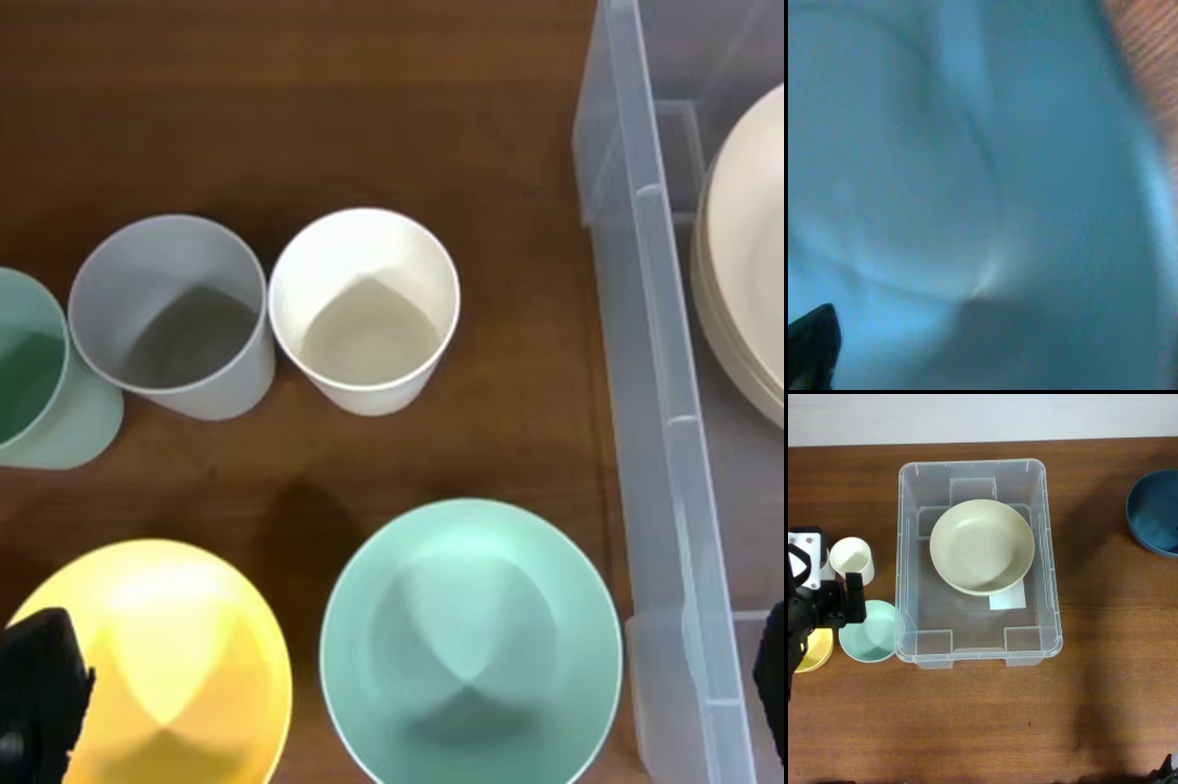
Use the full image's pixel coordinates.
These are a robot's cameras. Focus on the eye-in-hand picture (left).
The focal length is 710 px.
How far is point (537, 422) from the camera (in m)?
0.36
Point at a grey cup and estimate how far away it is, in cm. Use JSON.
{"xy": [172, 316], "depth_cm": 34.4}
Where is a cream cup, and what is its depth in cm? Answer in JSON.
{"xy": [365, 309], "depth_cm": 35.9}
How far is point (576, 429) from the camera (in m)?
0.35
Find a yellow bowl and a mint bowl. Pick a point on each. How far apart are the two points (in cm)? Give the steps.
Yellow bowl: pixel (155, 667), depth ≈ 31.6 cm
Mint bowl: pixel (471, 640), depth ≈ 32.4 cm
Difference across the image ≈ 14.3 cm
Depth difference = 32.4 − 31.6 = 0.8 cm
Distance = √(difference across the image² + depth difference²) = √(14.3² + 0.8²) = 14.3 cm
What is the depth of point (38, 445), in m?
0.28
